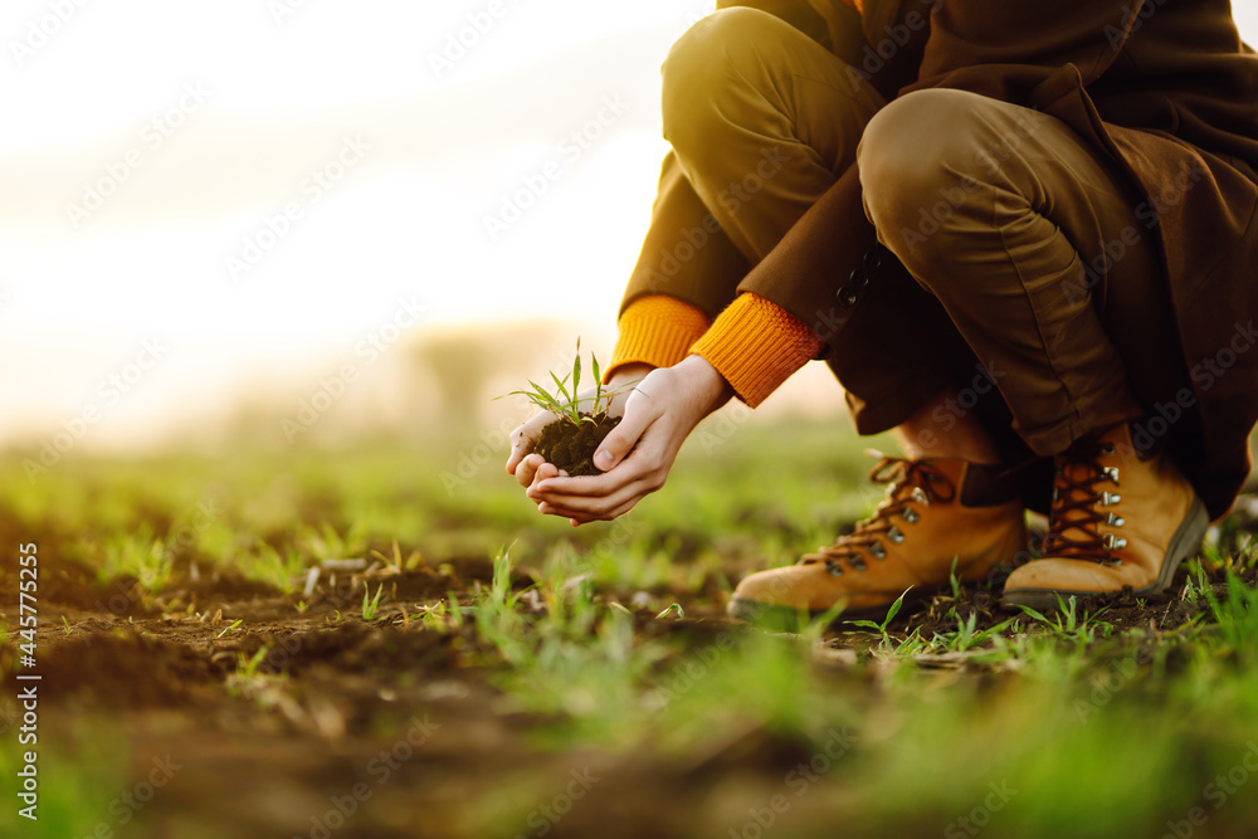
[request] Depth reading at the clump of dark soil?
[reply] Approximately 90.9 centimetres.
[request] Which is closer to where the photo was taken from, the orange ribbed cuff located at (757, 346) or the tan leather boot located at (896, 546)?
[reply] It looks like the orange ribbed cuff is nearer.
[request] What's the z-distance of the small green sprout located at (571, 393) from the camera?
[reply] It's about 95.6 centimetres away.
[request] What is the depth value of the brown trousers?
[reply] It's 88.3 centimetres away.
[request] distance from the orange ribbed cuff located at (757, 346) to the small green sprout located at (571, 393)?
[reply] Around 17.2 centimetres, point to point.
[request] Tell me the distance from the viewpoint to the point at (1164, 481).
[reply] It's about 102.9 centimetres away.
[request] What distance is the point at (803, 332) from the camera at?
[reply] Close to 92.1 centimetres.
